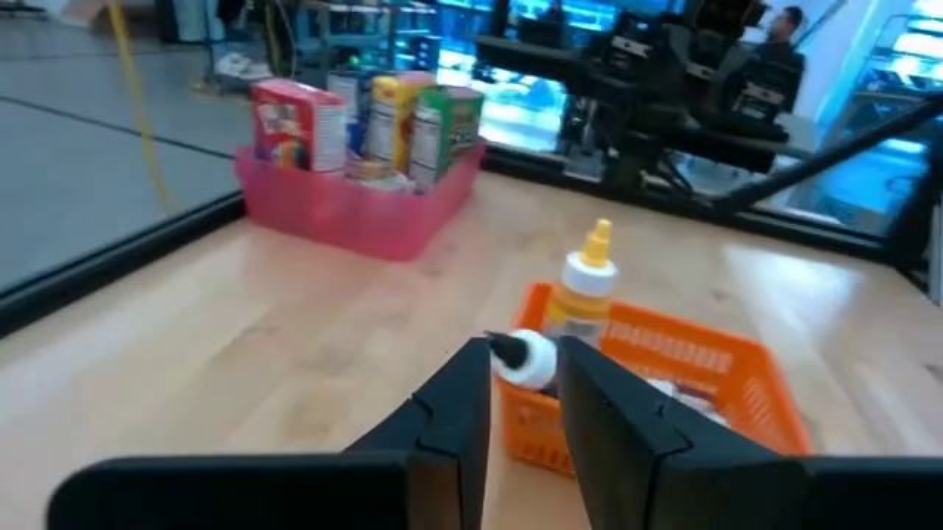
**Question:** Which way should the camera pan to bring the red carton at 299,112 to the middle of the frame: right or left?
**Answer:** left

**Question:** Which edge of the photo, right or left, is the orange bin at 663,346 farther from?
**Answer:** left

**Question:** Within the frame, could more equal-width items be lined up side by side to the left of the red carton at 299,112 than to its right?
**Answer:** no

